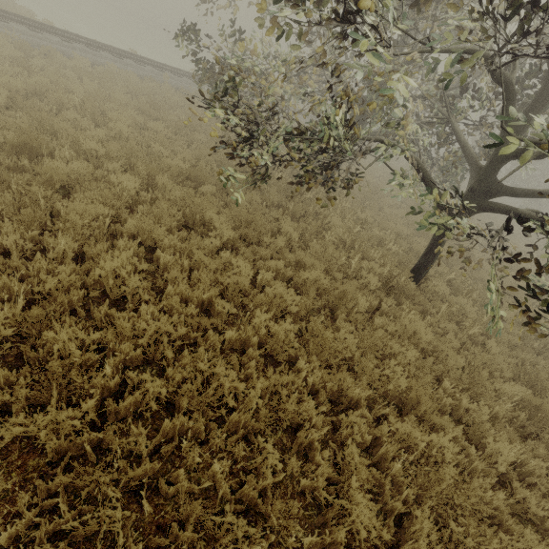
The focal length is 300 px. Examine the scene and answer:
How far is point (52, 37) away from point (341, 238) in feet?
56.3

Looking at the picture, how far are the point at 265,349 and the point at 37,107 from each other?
363 inches

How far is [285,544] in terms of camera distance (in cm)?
296

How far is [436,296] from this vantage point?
829 centimetres

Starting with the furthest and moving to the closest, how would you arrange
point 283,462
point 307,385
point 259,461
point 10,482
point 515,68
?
1. point 515,68
2. point 307,385
3. point 283,462
4. point 259,461
5. point 10,482

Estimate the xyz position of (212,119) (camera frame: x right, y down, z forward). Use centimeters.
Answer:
(-297, -734, 1454)

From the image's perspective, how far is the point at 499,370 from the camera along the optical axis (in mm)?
6395

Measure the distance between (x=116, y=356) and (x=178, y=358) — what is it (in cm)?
75

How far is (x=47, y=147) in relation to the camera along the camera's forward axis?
638cm

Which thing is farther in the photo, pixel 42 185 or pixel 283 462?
pixel 42 185

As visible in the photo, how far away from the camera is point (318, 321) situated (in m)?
5.67

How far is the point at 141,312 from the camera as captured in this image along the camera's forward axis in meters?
4.23

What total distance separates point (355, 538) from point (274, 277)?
4.49 metres

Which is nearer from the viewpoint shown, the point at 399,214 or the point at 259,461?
the point at 259,461

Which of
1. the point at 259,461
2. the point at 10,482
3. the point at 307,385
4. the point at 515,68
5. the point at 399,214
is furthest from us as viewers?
the point at 399,214

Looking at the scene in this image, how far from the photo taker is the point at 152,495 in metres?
2.91

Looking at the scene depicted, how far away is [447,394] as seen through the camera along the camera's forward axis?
18.0 ft

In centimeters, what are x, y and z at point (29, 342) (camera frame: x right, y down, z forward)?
(-286, 80, 350)

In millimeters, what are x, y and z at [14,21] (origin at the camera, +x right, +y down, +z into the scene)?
(-11739, -11413, 13776)

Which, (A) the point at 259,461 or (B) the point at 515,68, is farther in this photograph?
(B) the point at 515,68

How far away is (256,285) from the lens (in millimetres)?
6013

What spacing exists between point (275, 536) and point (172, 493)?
1.12 meters
